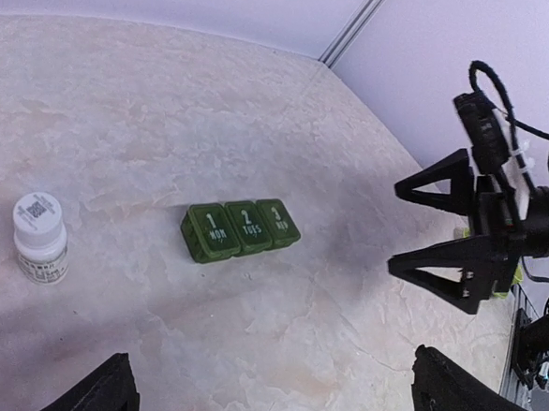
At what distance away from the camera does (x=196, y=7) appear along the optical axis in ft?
1.592

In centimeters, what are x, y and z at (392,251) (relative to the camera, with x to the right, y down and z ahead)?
(13.9, 5.4, 37.4)

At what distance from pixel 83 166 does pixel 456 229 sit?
1.939ft

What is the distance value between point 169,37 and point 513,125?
1.442 feet

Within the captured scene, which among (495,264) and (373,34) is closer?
(495,264)

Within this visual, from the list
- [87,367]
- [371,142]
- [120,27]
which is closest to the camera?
[87,367]

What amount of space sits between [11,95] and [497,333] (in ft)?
2.193

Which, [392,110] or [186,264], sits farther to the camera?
[392,110]

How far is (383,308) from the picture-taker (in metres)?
0.299

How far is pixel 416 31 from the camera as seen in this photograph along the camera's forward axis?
66.9 centimetres

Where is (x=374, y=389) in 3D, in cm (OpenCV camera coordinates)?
(8.0, 14.7, 22.9)

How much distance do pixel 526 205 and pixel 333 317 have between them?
0.176 m

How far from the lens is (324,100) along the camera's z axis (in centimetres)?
57.5

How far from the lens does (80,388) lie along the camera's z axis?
6.6 cm

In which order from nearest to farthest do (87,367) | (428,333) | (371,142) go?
(87,367), (428,333), (371,142)

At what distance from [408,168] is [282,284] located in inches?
17.73

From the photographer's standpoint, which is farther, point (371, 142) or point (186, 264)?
point (371, 142)

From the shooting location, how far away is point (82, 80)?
272 mm

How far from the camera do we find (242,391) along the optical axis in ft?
0.586

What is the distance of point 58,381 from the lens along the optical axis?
126 mm

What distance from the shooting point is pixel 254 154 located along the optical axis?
0.344 metres

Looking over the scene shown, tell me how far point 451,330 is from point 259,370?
0.881 feet

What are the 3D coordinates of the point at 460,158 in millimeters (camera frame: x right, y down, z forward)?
(163, -41, 258)
